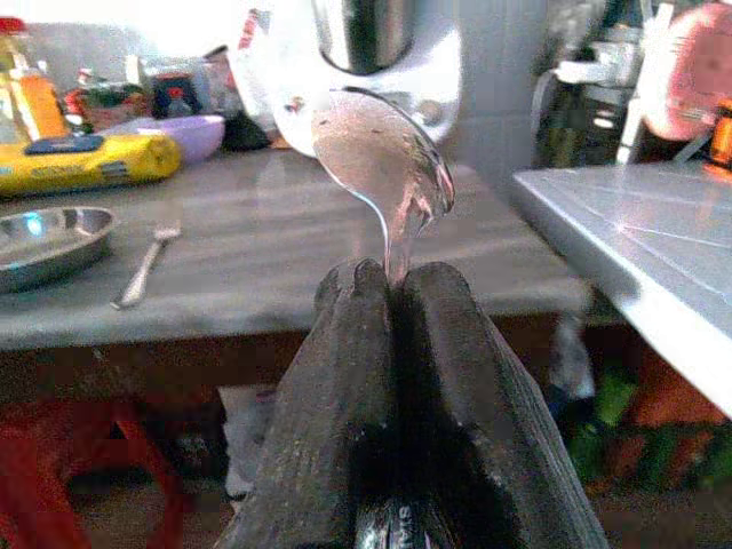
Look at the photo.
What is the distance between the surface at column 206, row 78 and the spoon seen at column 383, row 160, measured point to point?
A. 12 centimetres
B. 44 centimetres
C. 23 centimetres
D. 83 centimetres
D. 83 centimetres
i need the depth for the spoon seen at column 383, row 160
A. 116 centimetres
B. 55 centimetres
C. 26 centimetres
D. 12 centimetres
D. 12 centimetres
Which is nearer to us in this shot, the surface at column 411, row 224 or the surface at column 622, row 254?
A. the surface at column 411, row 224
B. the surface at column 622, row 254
A. the surface at column 411, row 224
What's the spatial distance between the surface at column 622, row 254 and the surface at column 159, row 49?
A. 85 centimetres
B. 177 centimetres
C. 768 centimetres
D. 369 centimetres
A. 85 centimetres
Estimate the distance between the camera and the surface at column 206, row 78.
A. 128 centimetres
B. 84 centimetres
B. 84 centimetres
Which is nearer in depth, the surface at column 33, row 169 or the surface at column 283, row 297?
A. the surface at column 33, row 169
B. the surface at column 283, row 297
B. the surface at column 283, row 297
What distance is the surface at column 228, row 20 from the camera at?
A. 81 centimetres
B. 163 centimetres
A. 81 centimetres
